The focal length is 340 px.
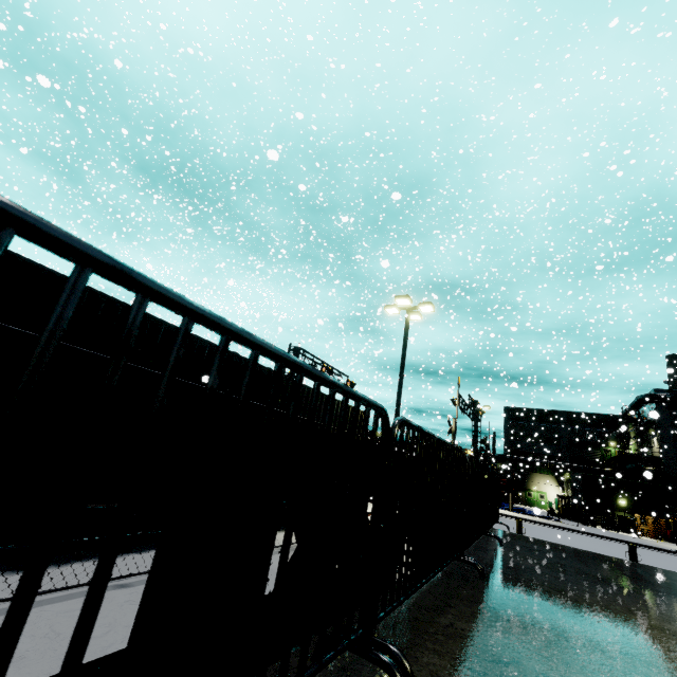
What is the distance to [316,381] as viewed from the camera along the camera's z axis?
3.36 feet

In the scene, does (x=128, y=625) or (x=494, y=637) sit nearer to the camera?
(x=494, y=637)

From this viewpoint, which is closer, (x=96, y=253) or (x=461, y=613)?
(x=96, y=253)

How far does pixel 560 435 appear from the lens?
53.1 m

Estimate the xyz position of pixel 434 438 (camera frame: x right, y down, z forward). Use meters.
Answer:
(0.61, 0.64, 2.15)

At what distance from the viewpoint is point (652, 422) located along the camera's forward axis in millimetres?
39094

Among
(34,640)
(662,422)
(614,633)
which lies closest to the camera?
(614,633)

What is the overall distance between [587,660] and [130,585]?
19.4 feet

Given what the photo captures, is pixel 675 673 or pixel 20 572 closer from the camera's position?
pixel 675 673

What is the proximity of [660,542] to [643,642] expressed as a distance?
140 feet

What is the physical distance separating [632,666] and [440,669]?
1162mm

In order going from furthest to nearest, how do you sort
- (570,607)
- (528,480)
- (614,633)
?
1. (528,480)
2. (570,607)
3. (614,633)

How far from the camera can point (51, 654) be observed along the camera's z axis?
3377 millimetres

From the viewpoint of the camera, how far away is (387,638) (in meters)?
1.57

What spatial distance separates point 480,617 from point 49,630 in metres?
4.65

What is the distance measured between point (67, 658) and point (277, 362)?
23.6 inches

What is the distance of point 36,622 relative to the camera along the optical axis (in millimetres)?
3834

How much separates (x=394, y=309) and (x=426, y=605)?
51.9 feet

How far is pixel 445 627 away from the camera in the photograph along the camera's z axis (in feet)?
5.86

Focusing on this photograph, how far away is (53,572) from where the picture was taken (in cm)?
473

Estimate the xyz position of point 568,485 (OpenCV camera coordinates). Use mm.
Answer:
(29418, 18733, 43281)

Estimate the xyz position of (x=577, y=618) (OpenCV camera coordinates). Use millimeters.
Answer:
(1609, 1887, 2283)

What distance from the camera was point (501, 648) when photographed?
1665 mm
